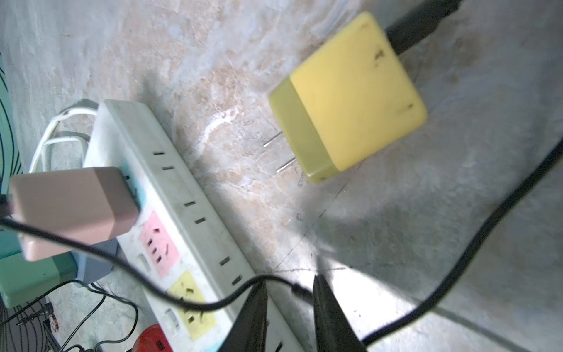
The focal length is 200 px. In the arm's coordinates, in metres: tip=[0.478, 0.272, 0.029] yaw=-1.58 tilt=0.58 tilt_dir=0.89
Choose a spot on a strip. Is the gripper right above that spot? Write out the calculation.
Strip: pixel (183, 198)
Going straight down, the gripper lands at: (304, 264)
Gap right in the picture ≈ -0.077 m
Gap up in the picture ≈ 0.031 m
Picture right, in the arm's axes = (cos(yaw), sin(yaw)) = (cos(-1.58), sin(-1.58)) = (-0.009, -1.000)
Picture up, in the arm's axes = (-sin(yaw), cos(yaw)) = (1.000, -0.009)
Move = gap right × picture right + gap up × picture up = -0.077 × (-0.009, -1.000) + 0.031 × (1.000, -0.009) = (0.032, 0.077) m
Goal = tip + move = (0.478, 0.272) + (0.032, 0.077) = (0.510, 0.349) m
Distance to move = √(0.032² + 0.077²) = 0.083 m
Lined up (within 0.02 m)? 0.083 ≥ 0.02, so no
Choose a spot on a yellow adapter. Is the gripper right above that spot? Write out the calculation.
Yellow adapter: pixel (347, 97)
Going straight down, the gripper lands at: (304, 264)
Gap right in the picture ≈ 0.027 m
Gap up in the picture ≈ 0.078 m
Picture right, in the arm's axes = (cos(yaw), sin(yaw)) = (cos(-1.58), sin(-1.58)) = (-0.009, -1.000)
Picture up, in the arm's axes = (-sin(yaw), cos(yaw)) = (1.000, -0.009)
Move = gap right × picture right + gap up × picture up = 0.027 × (-0.009, -1.000) + 0.078 × (1.000, -0.009) = (0.078, -0.028) m
Goal = tip + move = (0.478, 0.272) + (0.078, -0.028) = (0.556, 0.244) m
Distance to move = √(0.078² + (-0.028)²) = 0.083 m
Lined up (within 0.02 m)? 0.083 ≥ 0.02, so no
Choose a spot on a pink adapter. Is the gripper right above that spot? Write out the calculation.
Pink adapter: pixel (73, 210)
Going straight down, the gripper lands at: (304, 264)
Gap right in the picture ≈ -0.113 m
Gap up in the picture ≈ 0.030 m
Picture right, in the arm's axes = (cos(yaw), sin(yaw)) = (cos(-1.58), sin(-1.58)) = (-0.009, -1.000)
Picture up, in the arm's axes = (-sin(yaw), cos(yaw)) = (1.000, -0.009)
Move = gap right × picture right + gap up × picture up = -0.113 × (-0.009, -1.000) + 0.030 × (1.000, -0.009) = (0.031, 0.113) m
Goal = tip + move = (0.478, 0.272) + (0.031, 0.113) = (0.509, 0.385) m
Distance to move = √(0.031² + 0.113²) = 0.117 m
Lined up (within 0.02 m)? 0.117 ≥ 0.02, so no
